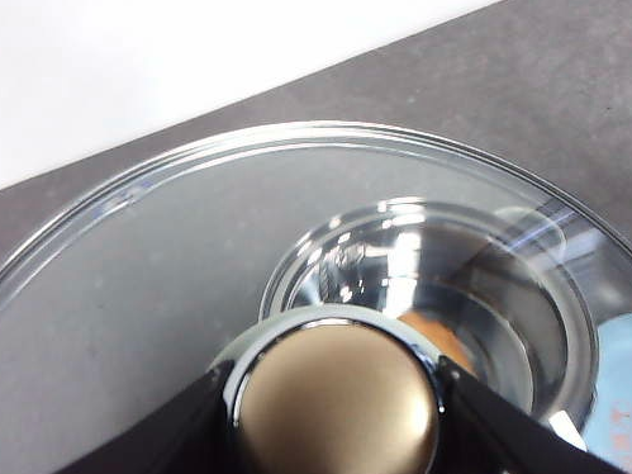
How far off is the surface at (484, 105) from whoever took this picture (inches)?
31.1
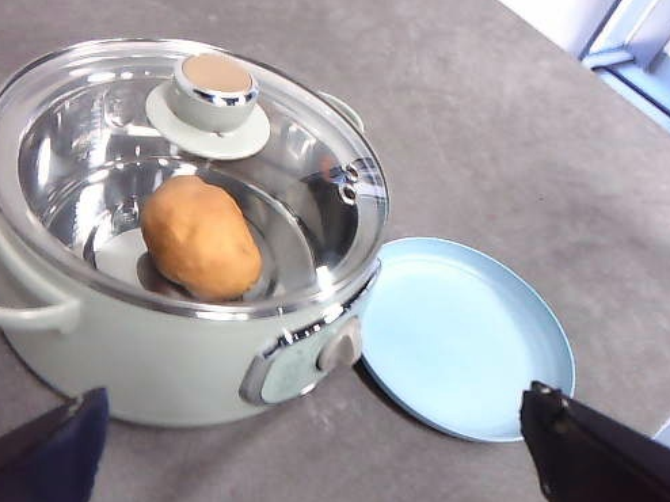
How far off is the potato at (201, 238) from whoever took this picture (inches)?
15.3
